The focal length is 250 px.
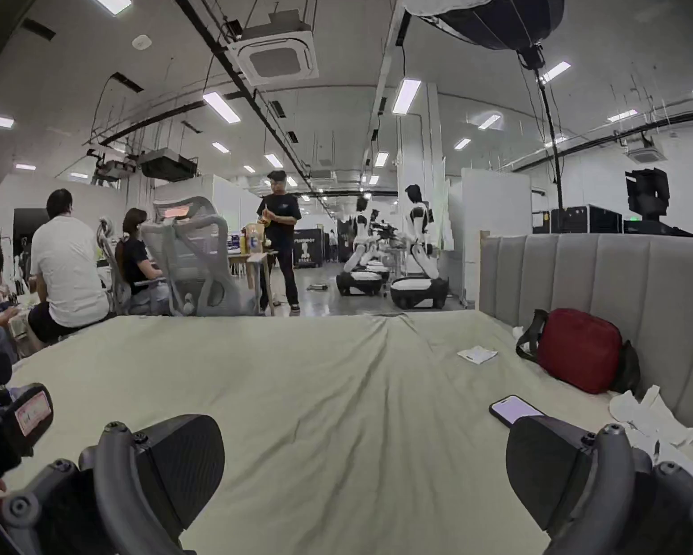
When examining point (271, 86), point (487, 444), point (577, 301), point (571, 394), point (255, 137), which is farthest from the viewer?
point (255, 137)

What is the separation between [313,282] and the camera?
5.135 metres

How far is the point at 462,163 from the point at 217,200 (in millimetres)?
6779

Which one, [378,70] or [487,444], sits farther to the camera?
[378,70]

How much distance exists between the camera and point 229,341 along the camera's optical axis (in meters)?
0.793

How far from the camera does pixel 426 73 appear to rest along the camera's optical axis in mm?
4428

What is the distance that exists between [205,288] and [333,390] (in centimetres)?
98.8

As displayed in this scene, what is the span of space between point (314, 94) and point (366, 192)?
3144mm

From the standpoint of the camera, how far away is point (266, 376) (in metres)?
0.566

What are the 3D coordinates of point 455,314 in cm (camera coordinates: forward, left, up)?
(102.9, -47.5, -15.7)

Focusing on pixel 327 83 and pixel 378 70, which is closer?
pixel 378 70

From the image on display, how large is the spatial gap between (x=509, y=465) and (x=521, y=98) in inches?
304.08

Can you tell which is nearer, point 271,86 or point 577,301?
point 577,301

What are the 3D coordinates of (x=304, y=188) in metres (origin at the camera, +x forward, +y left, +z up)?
(7.767, 1.376, 2.846)

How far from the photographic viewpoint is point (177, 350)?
2.282ft

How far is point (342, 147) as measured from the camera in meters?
7.241

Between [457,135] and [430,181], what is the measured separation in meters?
1.919

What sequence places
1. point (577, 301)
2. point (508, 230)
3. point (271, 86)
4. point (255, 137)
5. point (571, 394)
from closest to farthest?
point (571, 394)
point (577, 301)
point (508, 230)
point (271, 86)
point (255, 137)

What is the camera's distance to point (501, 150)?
594.5cm

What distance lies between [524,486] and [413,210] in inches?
120.83

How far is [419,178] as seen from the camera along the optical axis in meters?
5.669

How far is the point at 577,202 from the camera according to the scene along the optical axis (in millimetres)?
4321

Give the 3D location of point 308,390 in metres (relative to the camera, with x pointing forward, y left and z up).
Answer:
(0.510, 0.086, -0.241)
